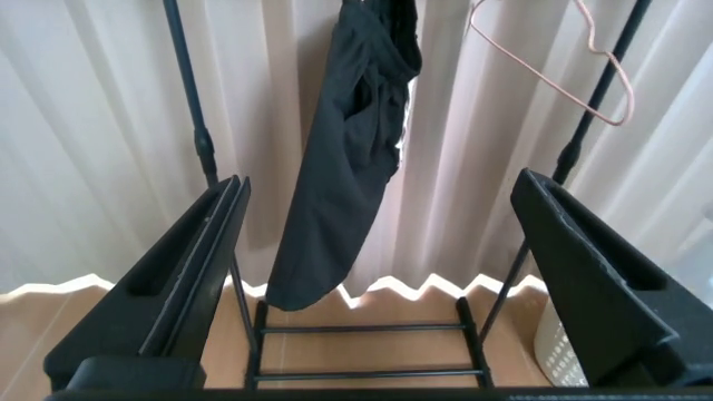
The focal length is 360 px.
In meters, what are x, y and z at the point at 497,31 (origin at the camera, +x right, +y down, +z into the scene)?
(0.344, -0.393, 0.859)

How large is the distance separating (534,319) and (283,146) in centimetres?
113.2

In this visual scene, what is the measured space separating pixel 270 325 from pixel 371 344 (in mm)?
367

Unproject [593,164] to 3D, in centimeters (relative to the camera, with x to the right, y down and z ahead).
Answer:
(73.9, -10.3, 110.8)

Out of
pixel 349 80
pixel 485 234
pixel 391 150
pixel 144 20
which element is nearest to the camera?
pixel 349 80

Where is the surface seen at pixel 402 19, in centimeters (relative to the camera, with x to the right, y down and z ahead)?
(9.2, -32.2, 65.9)

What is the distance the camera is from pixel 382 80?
55.0cm

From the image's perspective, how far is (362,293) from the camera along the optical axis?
1408 mm

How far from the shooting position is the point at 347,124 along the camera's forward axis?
47.4 centimetres

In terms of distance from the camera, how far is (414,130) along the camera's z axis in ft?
3.337

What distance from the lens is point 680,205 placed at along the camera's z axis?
1194 millimetres

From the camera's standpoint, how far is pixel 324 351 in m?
1.244

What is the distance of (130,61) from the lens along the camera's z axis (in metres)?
0.852

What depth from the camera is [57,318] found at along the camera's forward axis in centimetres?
136.3

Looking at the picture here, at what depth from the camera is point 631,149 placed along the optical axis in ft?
3.393

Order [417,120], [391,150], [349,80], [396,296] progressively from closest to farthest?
[349,80], [391,150], [417,120], [396,296]

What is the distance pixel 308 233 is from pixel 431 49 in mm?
583

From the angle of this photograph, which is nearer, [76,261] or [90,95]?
[90,95]

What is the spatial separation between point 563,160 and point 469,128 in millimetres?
334

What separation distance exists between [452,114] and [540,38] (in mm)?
247

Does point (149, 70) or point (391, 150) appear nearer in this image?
point (391, 150)

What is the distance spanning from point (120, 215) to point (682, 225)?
6.249 feet

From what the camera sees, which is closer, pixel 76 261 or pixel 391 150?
pixel 391 150
